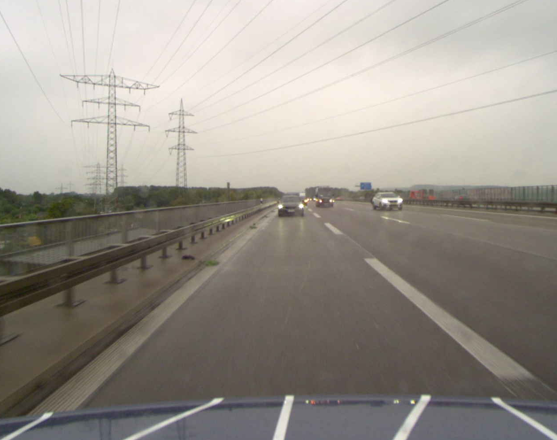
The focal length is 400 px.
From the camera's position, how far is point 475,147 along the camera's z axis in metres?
5.05

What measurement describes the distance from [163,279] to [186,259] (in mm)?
2287

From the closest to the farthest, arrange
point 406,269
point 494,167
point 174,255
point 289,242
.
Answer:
point 494,167 < point 406,269 < point 174,255 < point 289,242

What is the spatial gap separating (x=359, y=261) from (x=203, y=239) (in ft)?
18.1

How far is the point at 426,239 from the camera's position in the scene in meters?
14.3

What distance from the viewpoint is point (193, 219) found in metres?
15.8

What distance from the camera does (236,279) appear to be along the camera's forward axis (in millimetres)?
8065

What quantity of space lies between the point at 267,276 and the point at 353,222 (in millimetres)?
15783

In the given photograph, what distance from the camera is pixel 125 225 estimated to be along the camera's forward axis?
369 inches

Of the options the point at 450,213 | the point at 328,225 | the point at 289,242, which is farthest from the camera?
the point at 450,213

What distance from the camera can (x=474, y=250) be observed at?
11.3 metres

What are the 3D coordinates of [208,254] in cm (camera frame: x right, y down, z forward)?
(-184, 90, 1076)

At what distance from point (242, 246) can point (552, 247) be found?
989 centimetres

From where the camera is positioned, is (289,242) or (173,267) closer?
(173,267)

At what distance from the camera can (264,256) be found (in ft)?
35.6

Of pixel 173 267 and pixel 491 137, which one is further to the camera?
pixel 173 267

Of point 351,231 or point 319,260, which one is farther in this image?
point 351,231

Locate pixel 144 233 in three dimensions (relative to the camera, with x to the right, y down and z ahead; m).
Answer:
(-3.49, 0.36, 10.61)

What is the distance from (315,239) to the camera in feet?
51.3

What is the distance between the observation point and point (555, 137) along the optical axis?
146 inches

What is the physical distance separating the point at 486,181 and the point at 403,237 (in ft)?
33.7

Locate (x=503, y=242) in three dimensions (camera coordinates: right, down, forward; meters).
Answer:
(2.68, 0.27, 4.76)

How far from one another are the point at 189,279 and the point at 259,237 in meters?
7.65
